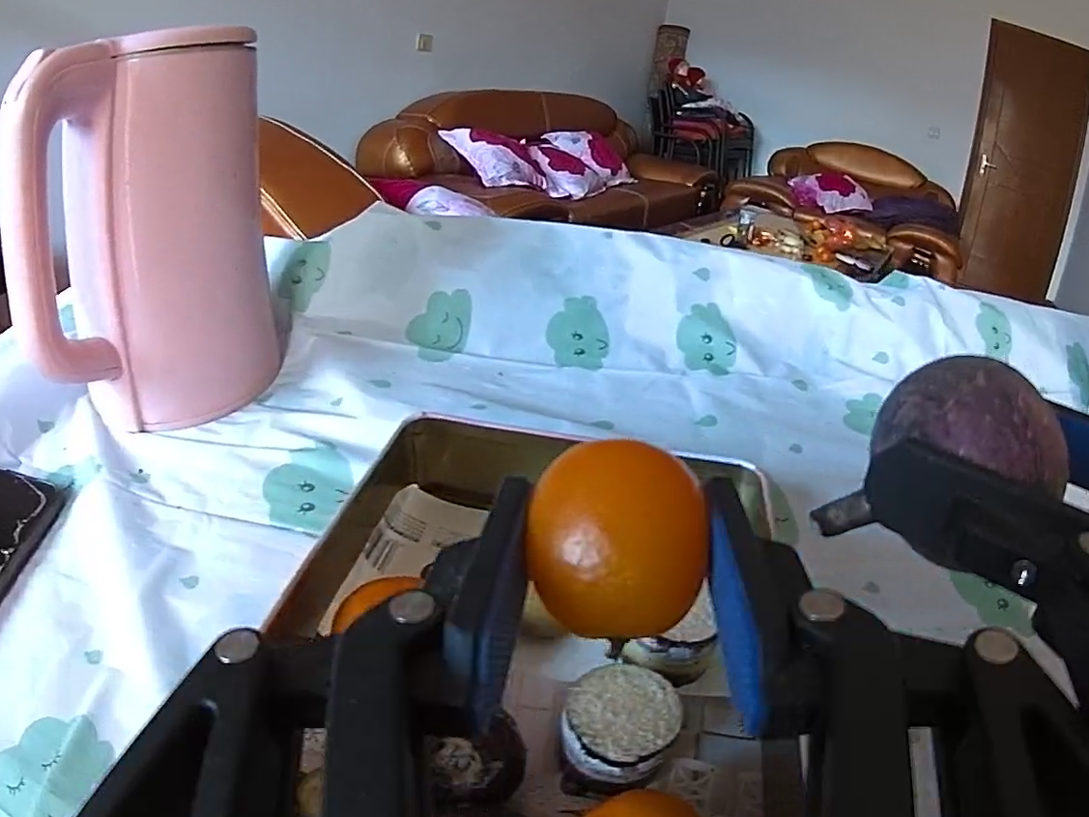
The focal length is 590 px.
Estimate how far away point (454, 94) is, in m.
2.68
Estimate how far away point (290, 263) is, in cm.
38.9
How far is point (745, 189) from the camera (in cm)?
351.4
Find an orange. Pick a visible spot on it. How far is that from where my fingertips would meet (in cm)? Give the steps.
Where the fingertips would meet: pixel (616, 499), depth ≈ 13.1 cm
Orange: pixel (615, 514), depth ≈ 9.7 cm
Ahead = object depth − fingertip depth = 9.7 − 13.1 = -3.4 cm
Right of the fingertips ≈ 0.0 cm
Down from the fingertips ≈ -0.6 cm
Straight-line distance = √(ahead² + right² + down²) = √((-3.4)² + 0.0² + (-0.6)²) = 3.5 cm
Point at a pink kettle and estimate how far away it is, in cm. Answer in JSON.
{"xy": [163, 245], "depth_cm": 23.2}
